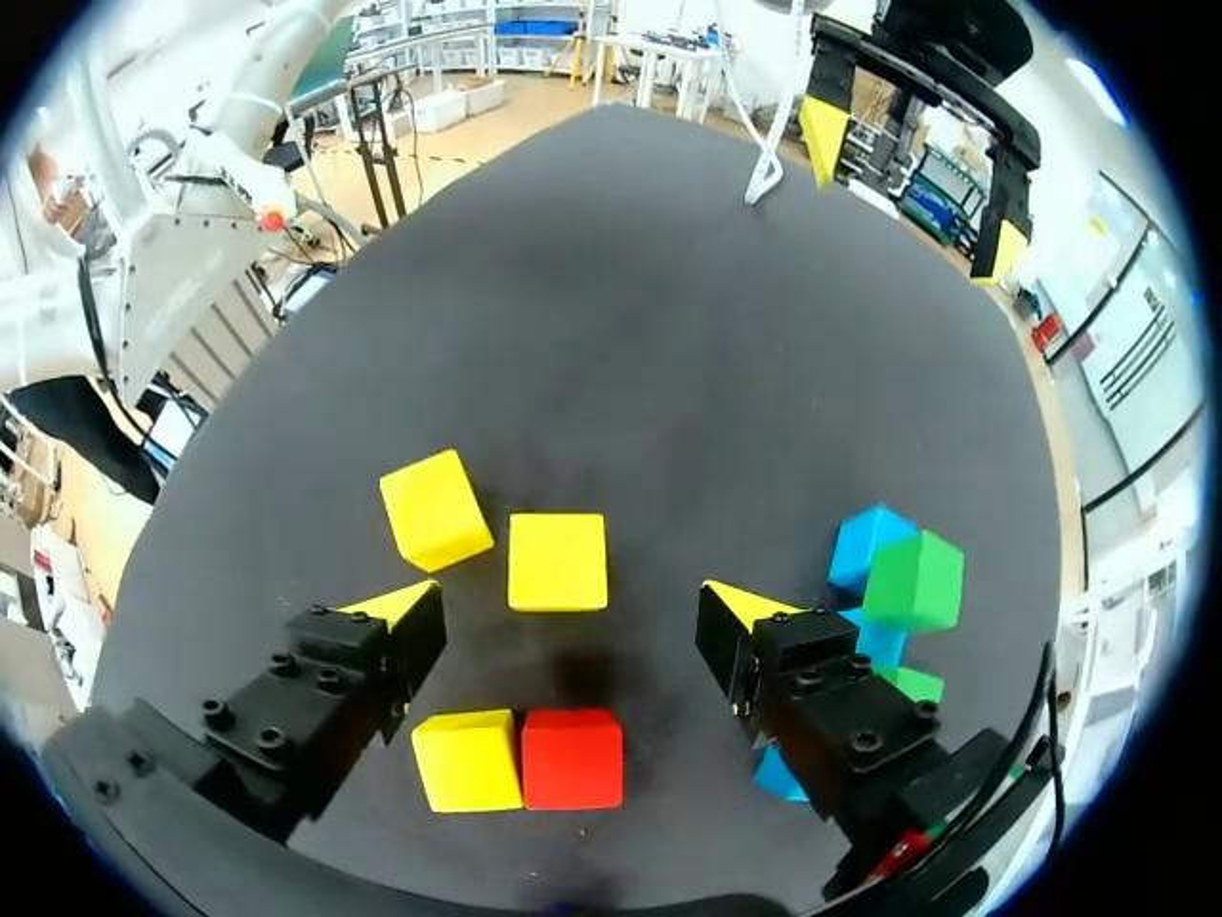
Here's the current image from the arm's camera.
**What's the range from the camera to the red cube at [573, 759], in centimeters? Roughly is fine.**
9

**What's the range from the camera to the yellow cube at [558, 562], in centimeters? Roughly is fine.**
12

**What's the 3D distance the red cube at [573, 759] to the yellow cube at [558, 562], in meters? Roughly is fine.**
0.06

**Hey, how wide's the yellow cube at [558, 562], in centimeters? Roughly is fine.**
3

